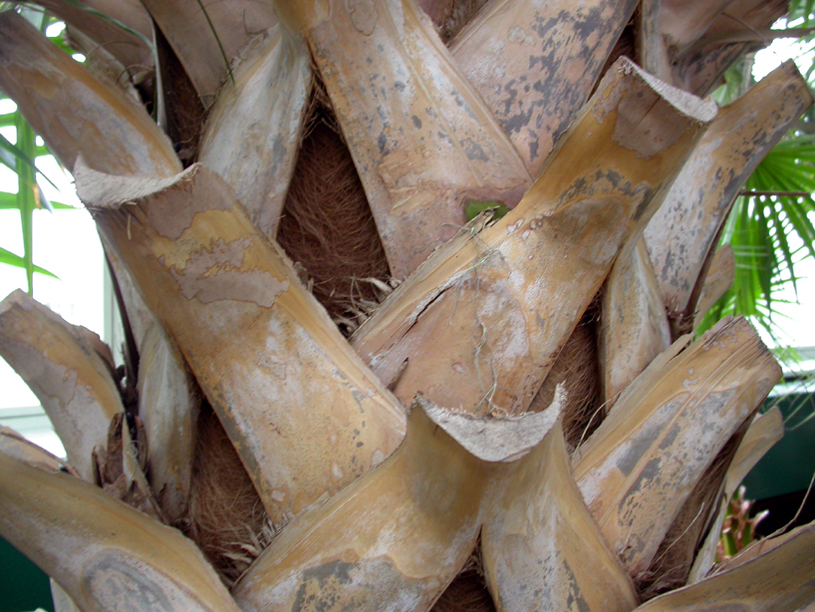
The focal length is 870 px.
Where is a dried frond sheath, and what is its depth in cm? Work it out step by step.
Location: (249, 335)
Opposite edges: (79, 167), (354, 478)
Apparent span = √((354 - 79)² + (478 - 167)²) = 415 px
True span ≈ 22.0 cm
Distance from the camera = focal length × true span / apparent span = 870 × 22.0 / 415 = 46.1 cm
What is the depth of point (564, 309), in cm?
48.9
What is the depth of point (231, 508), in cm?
48.7
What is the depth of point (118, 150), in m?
0.548
